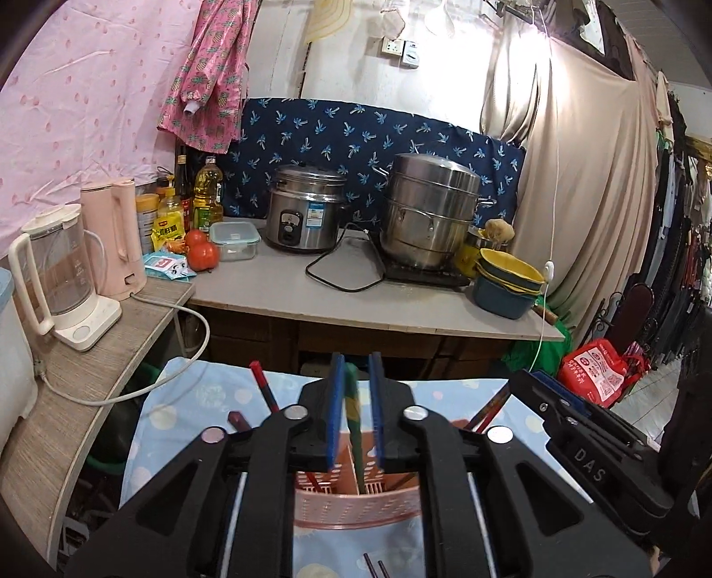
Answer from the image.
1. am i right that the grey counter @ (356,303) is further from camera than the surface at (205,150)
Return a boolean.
false
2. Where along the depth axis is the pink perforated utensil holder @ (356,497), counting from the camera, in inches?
6.7 inches
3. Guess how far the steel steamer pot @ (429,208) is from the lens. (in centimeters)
69.9 centimeters
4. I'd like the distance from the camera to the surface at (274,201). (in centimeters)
77.9 centimeters
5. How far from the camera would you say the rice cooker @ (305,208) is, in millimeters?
762 millimeters
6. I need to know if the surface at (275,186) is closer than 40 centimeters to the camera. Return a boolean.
false
